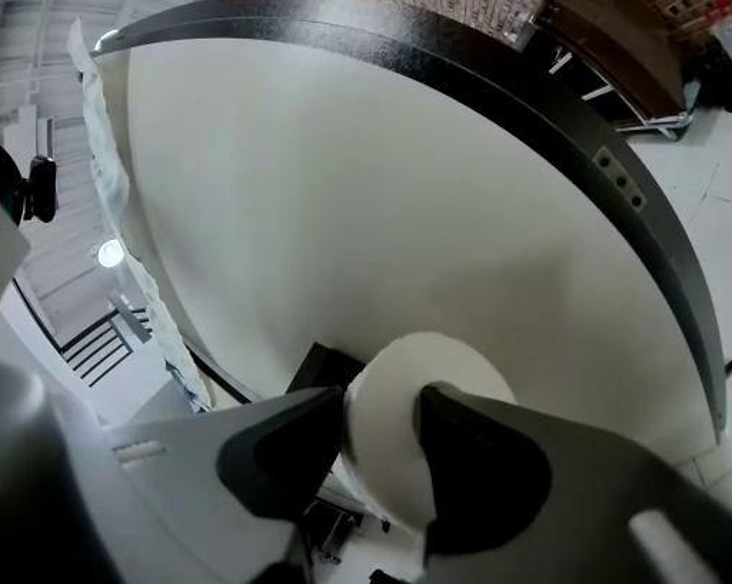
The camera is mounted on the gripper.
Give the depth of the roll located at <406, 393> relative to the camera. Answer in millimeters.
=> Maybe 88 millimeters.
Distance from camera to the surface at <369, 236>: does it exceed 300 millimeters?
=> No
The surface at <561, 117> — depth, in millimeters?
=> Its depth is about 52 millimeters.
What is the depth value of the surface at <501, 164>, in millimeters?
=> 73 millimeters.
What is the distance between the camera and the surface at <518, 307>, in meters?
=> About 0.111 meters.
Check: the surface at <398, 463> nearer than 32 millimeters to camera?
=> No
